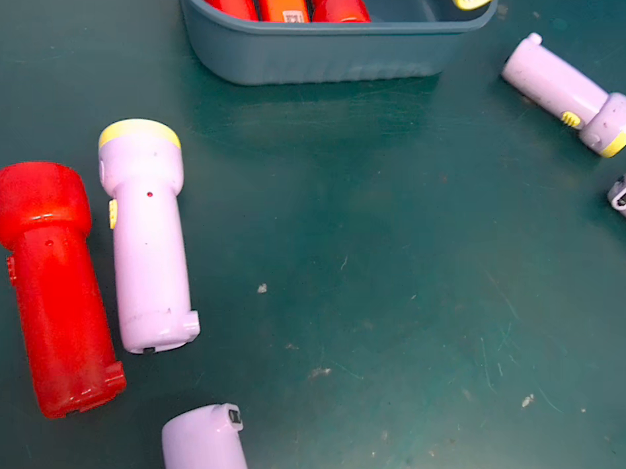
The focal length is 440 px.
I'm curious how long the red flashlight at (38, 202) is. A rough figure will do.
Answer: 12 cm
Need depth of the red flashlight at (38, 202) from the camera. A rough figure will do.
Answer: 22 cm
